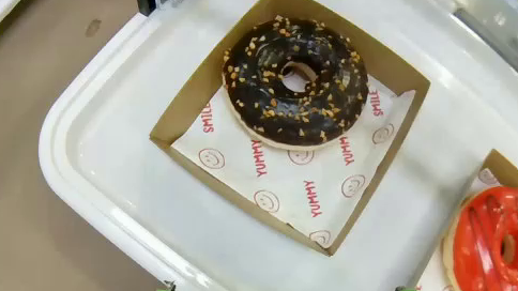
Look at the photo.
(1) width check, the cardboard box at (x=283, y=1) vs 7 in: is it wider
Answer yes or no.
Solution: no
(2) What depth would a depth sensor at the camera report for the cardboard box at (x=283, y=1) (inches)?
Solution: 10 in
